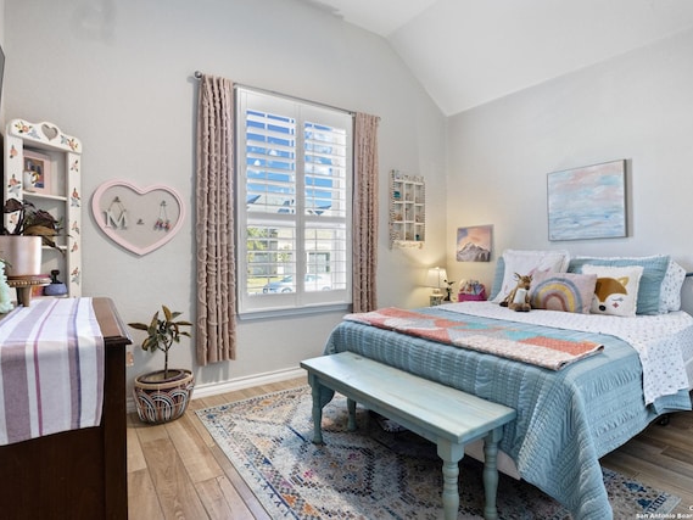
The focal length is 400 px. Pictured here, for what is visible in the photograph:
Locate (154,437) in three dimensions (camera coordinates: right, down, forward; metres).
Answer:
(-1.13, 1.05, 2.38)

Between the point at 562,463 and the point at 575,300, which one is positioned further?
the point at 575,300

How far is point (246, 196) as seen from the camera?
10.5ft

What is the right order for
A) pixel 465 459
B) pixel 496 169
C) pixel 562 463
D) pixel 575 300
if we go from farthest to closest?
pixel 496 169
pixel 575 300
pixel 465 459
pixel 562 463

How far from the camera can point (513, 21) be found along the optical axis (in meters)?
3.38

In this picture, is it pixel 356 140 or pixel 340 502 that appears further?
pixel 356 140

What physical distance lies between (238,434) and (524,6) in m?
3.83

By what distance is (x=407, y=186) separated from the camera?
4239mm

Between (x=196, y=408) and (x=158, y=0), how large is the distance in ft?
9.51

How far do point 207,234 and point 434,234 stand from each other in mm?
2544

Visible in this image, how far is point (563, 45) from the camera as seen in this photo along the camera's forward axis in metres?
3.34

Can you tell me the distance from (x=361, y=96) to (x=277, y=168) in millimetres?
1232

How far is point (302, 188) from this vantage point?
347 centimetres

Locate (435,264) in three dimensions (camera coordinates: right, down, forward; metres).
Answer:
(1.01, 0.05, 4.54)

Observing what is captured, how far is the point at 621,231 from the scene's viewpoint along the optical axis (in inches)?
125

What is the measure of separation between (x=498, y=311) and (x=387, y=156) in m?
1.94

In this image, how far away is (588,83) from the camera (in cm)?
338

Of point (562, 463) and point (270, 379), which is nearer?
point (562, 463)

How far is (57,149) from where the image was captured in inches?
96.5

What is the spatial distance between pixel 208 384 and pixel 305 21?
10.3ft

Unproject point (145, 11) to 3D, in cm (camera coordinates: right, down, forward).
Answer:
(-140, -173, 282)

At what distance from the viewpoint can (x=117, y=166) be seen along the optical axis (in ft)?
8.97

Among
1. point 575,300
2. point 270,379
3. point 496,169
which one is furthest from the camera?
point 496,169
